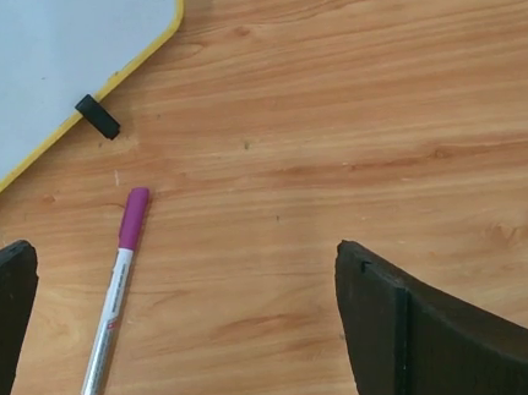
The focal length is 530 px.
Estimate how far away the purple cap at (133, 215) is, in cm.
35.0
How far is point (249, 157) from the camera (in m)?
0.352
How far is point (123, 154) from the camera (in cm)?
36.8
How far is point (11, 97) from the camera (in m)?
0.327
